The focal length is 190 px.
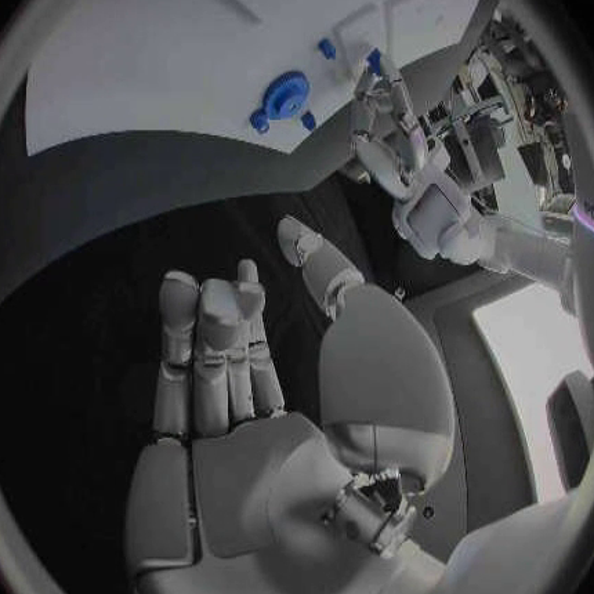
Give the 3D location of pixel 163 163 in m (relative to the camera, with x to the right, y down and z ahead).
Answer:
(-0.148, -0.124, 0.159)

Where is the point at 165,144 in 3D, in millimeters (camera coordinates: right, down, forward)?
(-133, -129, 140)

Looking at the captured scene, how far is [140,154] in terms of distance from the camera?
0.403 ft

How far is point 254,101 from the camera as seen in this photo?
0.17m

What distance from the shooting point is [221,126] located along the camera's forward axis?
174 mm

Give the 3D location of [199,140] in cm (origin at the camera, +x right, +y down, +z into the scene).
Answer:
(-11.0, -14.8, 17.2)

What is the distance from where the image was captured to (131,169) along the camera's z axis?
5.03 inches

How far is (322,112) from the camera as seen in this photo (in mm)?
270

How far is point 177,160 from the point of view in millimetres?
173

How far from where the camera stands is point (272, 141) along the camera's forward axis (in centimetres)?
27.6

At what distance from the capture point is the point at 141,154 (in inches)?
4.89

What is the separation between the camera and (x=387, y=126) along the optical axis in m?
0.49
